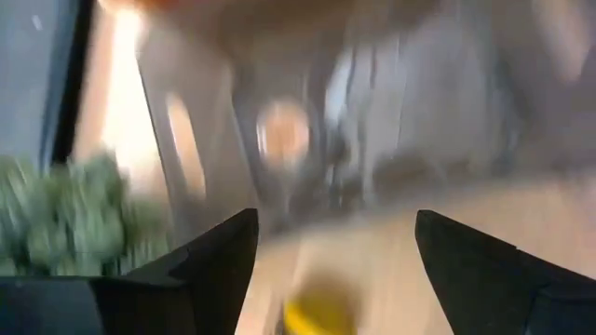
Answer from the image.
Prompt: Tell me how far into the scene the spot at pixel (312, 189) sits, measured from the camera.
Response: 22.0 centimeters

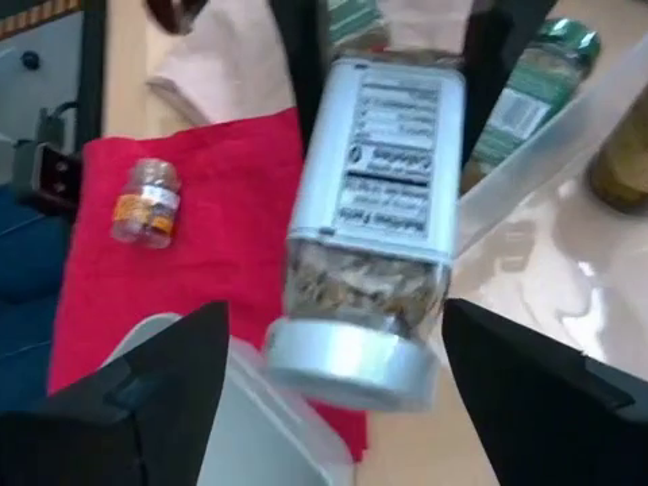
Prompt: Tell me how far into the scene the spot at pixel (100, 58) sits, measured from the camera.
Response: 40.0 centimeters

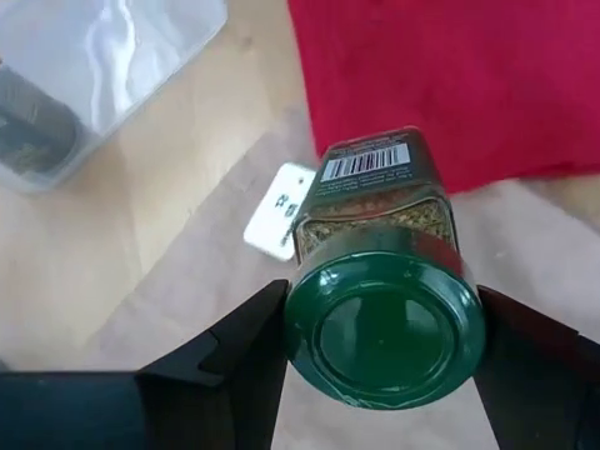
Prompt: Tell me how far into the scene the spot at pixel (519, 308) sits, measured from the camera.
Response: 8.3 centimeters

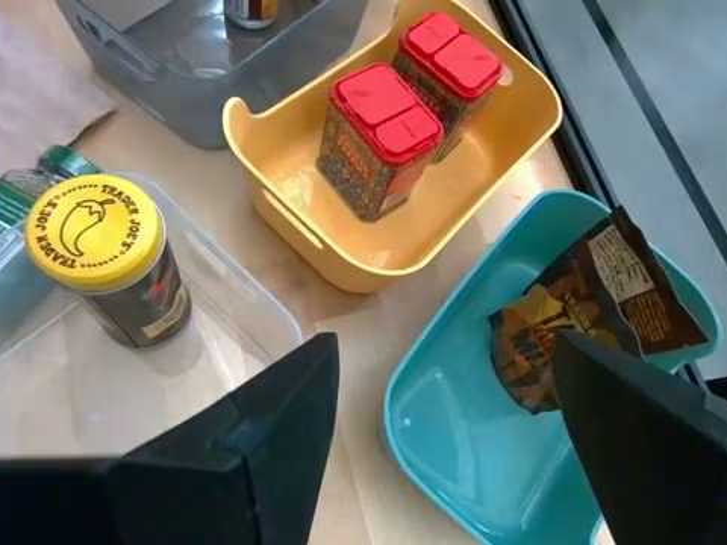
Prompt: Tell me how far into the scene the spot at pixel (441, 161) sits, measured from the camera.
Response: 38.5 centimeters

